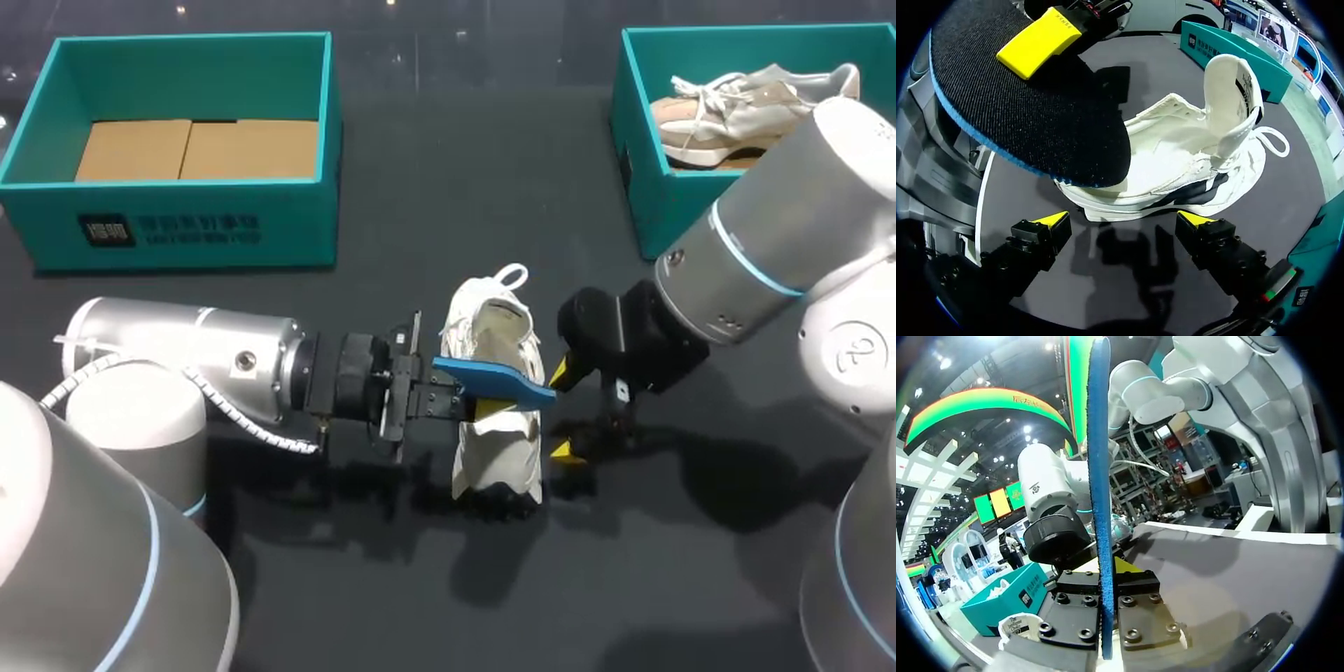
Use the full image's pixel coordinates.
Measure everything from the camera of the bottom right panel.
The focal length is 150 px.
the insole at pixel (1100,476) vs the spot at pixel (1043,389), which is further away The farther one is the spot at pixel (1043,389).
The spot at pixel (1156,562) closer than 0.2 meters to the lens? No
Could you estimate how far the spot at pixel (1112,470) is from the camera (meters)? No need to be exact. 2.36 meters from the camera.
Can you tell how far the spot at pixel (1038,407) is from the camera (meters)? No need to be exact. Estimated at 3.63 meters.
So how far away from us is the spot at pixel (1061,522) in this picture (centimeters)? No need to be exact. Maybe 15 centimeters.
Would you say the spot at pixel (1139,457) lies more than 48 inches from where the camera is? Yes
